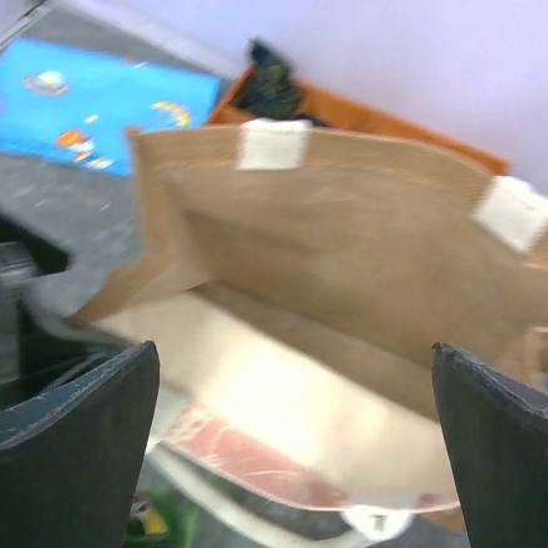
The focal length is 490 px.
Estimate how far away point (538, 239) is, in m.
0.283
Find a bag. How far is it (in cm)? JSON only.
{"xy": [302, 275], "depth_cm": 45.4}
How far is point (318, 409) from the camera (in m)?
0.322
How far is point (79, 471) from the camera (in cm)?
9.6
